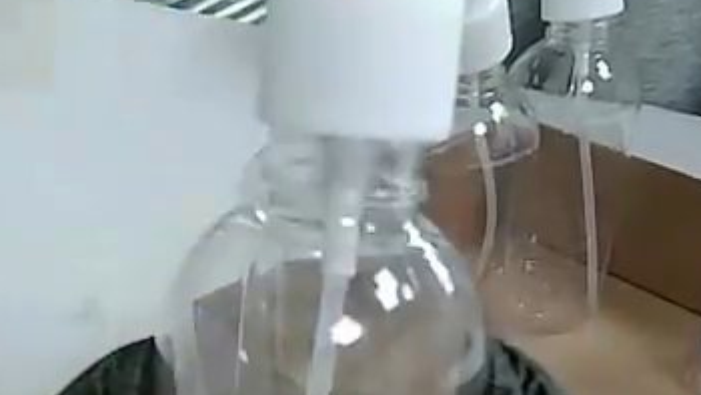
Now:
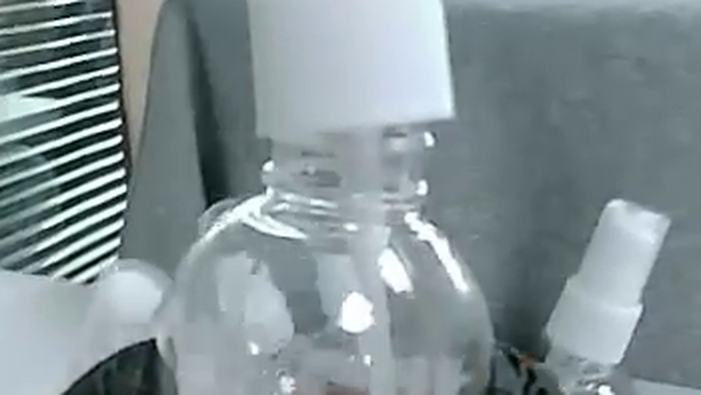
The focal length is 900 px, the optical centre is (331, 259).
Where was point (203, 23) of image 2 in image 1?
out of view
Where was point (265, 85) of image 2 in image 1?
moved
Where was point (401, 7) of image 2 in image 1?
moved
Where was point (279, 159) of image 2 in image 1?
moved
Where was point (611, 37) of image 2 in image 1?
out of view
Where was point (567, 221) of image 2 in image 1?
out of view
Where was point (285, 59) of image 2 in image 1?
moved
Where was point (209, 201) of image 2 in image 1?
out of view
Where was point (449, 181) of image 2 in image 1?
out of view
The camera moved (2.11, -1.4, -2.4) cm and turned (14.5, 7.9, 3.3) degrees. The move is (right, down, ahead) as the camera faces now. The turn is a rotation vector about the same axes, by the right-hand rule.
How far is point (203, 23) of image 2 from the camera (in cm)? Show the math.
Same point in image 1: out of view, so can't triangulate
Depth ≈ 51.2 cm
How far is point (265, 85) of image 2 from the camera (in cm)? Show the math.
Same point in image 1: it moved, so can't triangulate
Depth ≈ 10.5 cm
